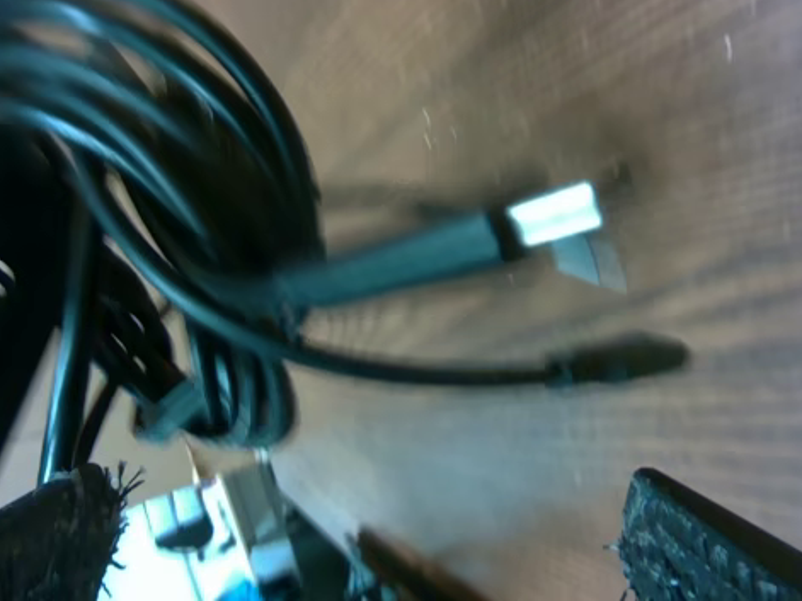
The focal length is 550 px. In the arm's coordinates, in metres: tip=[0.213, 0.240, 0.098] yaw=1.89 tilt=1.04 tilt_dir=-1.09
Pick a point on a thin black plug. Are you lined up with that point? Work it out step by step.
Thin black plug: at (620, 356)
Going straight down, the gripper lands at: (748, 309)
Gap right in the image ~ -0.031 m
Gap up in the image ~ -0.038 m
Image right, in the arm's axes = (cos(yaw), sin(yaw)) = (cos(1.89), sin(1.89)) = (-0.314, 0.949)
Image up, in the arm's axes = (-sin(yaw), cos(yaw)) = (-0.949, -0.314)
Move = gap right * image right + gap up * image up = -0.031 * (-0.314, 0.949) + (-0.038) * (-0.949, -0.314) = (0.046, -0.017) m
Goal = tip + move = (0.213, 0.240) + (0.046, -0.017) = (0.259, 0.223) m
Distance to move = sqrt(0.046**2 + (-0.017)**2) = 0.049 m
Lined up (within 0.02 m)? 0.049 >= 0.02, so no
